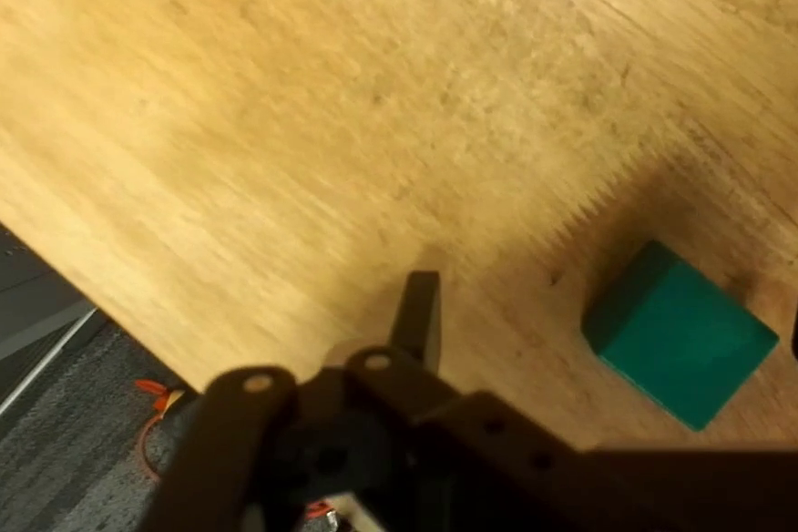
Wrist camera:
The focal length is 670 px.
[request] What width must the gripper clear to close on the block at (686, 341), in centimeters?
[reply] Roughly 4.1 cm.
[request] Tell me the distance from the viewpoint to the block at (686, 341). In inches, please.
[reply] Roughly 6.3 in.
